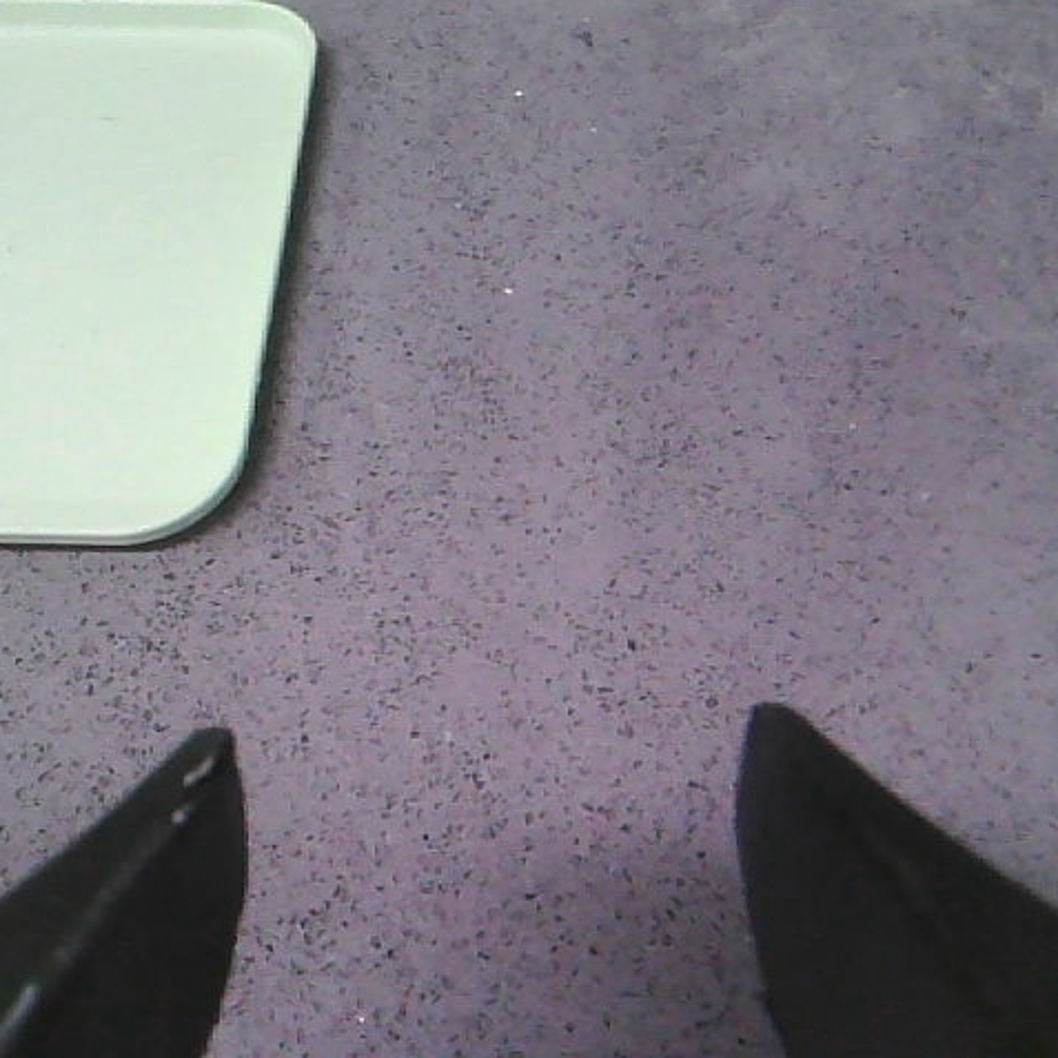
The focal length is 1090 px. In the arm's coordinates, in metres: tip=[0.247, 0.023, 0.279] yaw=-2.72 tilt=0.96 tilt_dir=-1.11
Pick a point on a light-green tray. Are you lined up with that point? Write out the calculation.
Light-green tray: at (34, 191)
Going straight down, the gripper lands at: (557, 1049)
Offset right in the picture ≈ -0.182 m
Offset up in the picture ≈ 0.294 m
Picture right, in the arm's axes = (cos(yaw), sin(yaw)) = (cos(-2.72), sin(-2.72)) = (-0.912, -0.409)
Picture up, in the arm's axes = (-sin(yaw), cos(yaw)) = (0.409, -0.912)
Move = offset right * picture right + offset up * picture up = -0.182 * (-0.912, -0.409) + 0.294 * (0.409, -0.912) = (0.286, -0.194) m
Target = tip + move = (0.247, 0.023) + (0.286, -0.194) = (0.533, -0.171) m
Distance to move = sqrt(0.286^2 + (-0.194)^2) = 0.346 m
Lined up (within 0.02 m)? 0.346 >= 0.02, so no
